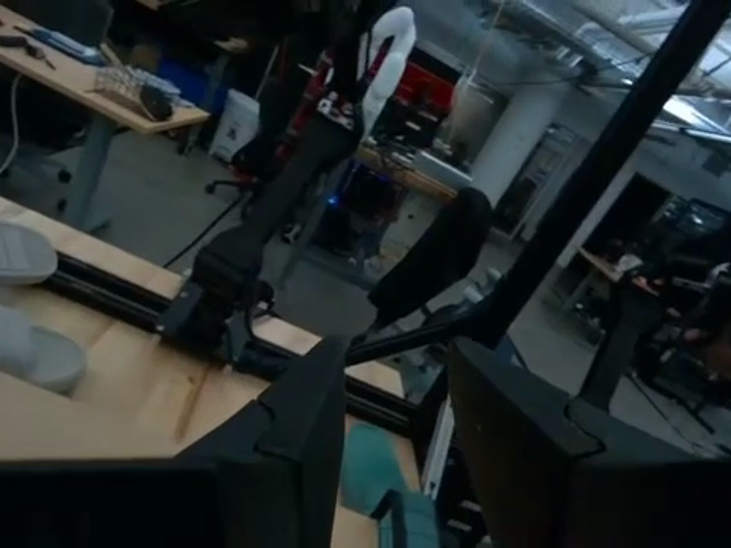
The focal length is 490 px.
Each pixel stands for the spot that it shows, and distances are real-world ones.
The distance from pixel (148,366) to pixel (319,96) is 0.450 m.
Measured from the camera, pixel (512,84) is 4.984 m away.
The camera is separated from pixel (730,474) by 0.037 m.
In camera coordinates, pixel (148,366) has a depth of 0.630 m.
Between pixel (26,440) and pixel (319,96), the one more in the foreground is pixel (26,440).
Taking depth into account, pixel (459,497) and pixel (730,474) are 0.870 m apart.
